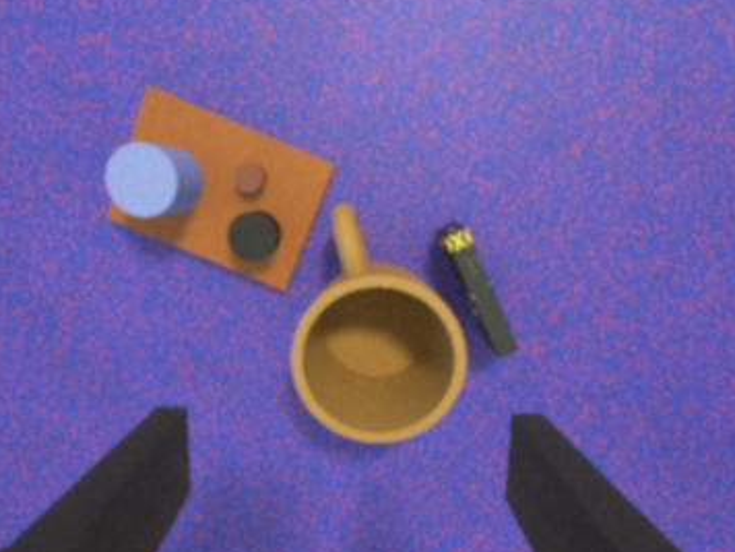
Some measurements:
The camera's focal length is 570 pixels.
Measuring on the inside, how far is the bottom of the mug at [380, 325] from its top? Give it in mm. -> 63
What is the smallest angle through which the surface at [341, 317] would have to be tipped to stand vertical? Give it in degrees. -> 90
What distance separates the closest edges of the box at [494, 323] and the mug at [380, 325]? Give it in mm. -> 13
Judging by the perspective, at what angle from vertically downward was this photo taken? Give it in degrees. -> 9
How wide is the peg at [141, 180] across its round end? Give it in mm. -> 31
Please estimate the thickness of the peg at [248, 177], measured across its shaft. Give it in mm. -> 14
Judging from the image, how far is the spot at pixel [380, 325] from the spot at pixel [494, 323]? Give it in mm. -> 60
